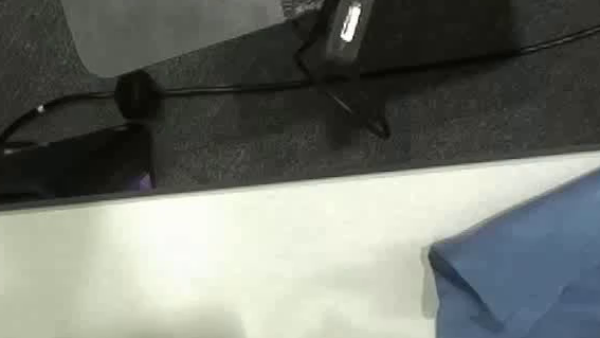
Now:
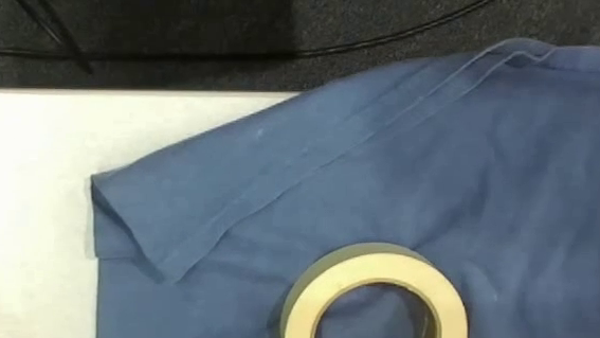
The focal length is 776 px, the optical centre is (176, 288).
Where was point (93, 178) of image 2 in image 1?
[432, 247]
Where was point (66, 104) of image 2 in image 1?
[402, 185]
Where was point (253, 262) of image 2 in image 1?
[592, 309]
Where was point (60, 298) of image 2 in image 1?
out of view
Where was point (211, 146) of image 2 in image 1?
[552, 211]
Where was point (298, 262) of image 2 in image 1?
out of view
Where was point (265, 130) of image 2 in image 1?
out of view
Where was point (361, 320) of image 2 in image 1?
out of view
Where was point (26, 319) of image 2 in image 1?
out of view
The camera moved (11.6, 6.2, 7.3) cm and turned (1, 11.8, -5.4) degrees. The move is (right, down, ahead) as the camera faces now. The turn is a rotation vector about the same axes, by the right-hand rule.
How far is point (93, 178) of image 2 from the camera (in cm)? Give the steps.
In image 1: (432, 247)
Lens distortion: small
Without the rotation = (432, 247) rotated by (-1, -11.8, 5.4) degrees = (266, 278)
Shift in x = 266 - 93 = 173 px
Pixels from centre = 266 - 176 = 90 px
Depth = (focal length × move right - pixels from centre × move ahead) / shift = (776 × 11.6 - 90 × 7.3) / 173 = (9001.6 - 657) / 173 = 8344.6 / 173 = 48.2 cm
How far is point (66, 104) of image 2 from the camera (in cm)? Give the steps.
In image 1: (402, 185)
Lens distortion: small
Without the rotation = (402, 185) rotated by (-1, -11.8, 5.4) degrees = (244, 216)
Shift in x = 244 - 66 = 178 px
Pixels from centre = 244 - 176 = 68 px
Depth = (focal length × move right - pixels from centre × move ahead) / shift = (776 × 11.6 - 68 × 7.3) / 178 = (9001.6 - 496.4) / 178 = 8505.2 / 178 = 47.8 cm
